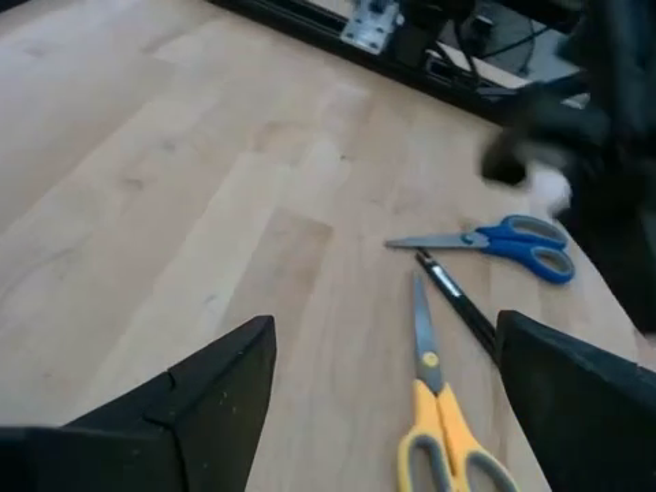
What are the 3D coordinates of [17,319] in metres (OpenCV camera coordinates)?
(-0.168, 0.040, 0.243)

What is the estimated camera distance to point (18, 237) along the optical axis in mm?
274

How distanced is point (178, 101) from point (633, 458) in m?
0.415

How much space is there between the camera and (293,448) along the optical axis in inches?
9.42

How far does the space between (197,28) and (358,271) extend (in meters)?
0.345

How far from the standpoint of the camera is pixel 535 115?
181 millimetres

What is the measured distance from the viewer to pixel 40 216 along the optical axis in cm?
28.7

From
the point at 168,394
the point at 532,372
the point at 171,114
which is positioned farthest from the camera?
the point at 171,114

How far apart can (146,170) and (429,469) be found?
283mm

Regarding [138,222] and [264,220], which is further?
[264,220]

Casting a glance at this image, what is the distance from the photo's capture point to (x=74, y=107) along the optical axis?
35.9 cm

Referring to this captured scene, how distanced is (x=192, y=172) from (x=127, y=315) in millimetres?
132

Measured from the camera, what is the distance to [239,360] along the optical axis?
8.1 cm

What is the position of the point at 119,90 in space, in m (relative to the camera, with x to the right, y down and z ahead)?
(-0.179, -0.134, 0.387)

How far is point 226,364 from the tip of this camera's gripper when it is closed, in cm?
4.5

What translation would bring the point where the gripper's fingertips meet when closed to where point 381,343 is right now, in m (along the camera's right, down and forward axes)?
(0.023, 0.046, 0.189)

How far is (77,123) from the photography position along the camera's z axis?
1.141 feet

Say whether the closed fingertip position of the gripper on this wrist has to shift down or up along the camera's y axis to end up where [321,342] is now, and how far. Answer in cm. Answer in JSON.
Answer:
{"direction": "down", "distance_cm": 4.2}

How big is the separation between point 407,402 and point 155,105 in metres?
0.317

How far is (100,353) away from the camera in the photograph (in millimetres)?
244

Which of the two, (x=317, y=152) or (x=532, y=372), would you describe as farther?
(x=317, y=152)

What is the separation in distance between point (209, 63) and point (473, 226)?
308mm

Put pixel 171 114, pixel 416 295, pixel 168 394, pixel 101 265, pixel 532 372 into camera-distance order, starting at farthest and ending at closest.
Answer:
pixel 171 114, pixel 416 295, pixel 101 265, pixel 532 372, pixel 168 394

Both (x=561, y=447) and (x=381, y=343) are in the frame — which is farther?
(x=381, y=343)

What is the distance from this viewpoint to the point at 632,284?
196 millimetres

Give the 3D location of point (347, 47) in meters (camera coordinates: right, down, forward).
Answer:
(0.024, -0.240, 0.535)

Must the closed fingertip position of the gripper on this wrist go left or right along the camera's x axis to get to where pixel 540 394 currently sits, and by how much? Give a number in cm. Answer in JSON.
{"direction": "right", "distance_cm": 2.8}
